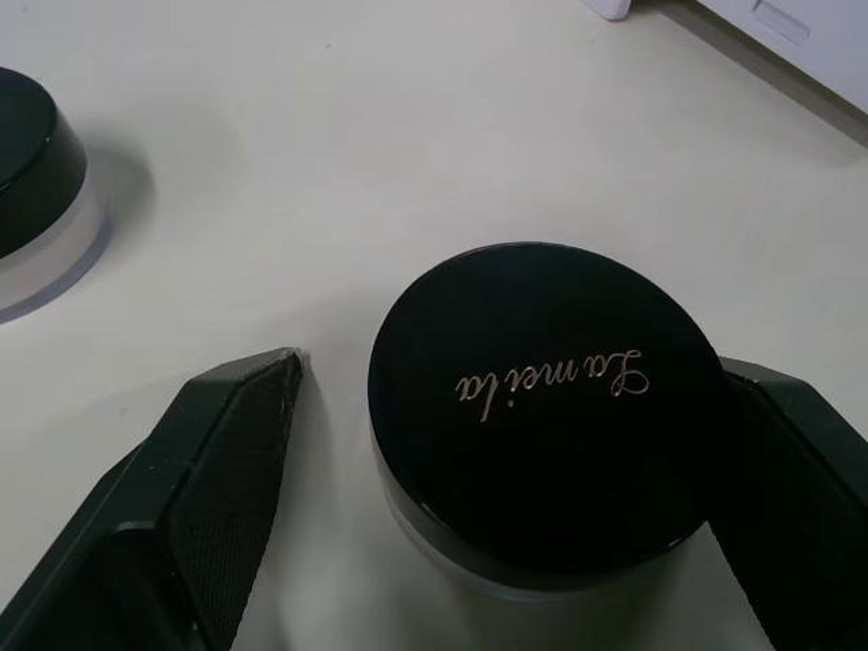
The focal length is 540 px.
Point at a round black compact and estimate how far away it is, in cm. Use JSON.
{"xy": [547, 392], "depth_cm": 7.2}
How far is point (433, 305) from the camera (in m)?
0.08
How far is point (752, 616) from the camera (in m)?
0.08
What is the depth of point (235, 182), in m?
0.13
